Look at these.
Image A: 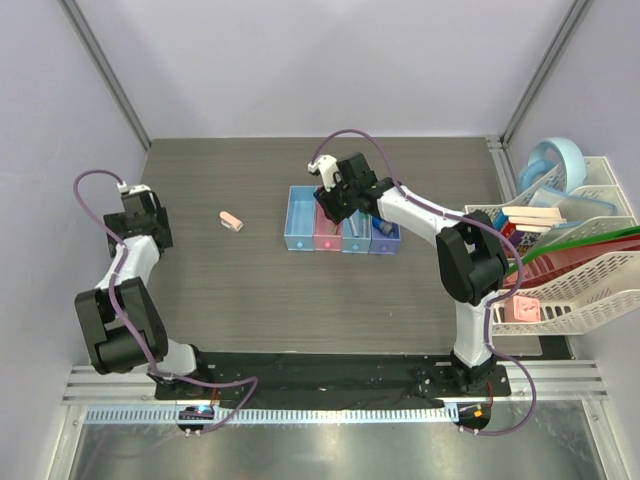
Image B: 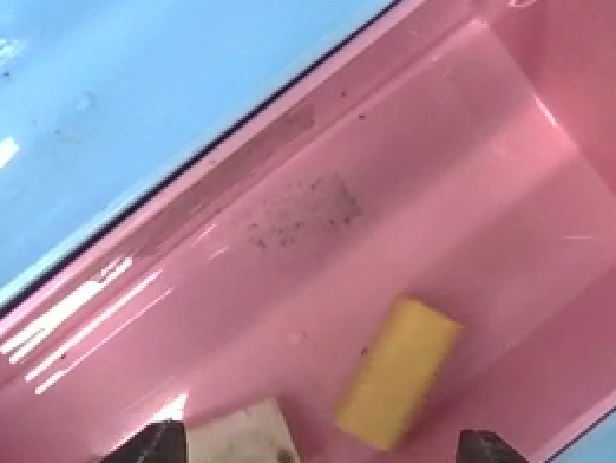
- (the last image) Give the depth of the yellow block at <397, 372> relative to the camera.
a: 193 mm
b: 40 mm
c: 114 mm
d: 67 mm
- a
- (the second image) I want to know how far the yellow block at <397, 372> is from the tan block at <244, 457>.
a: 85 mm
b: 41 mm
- b
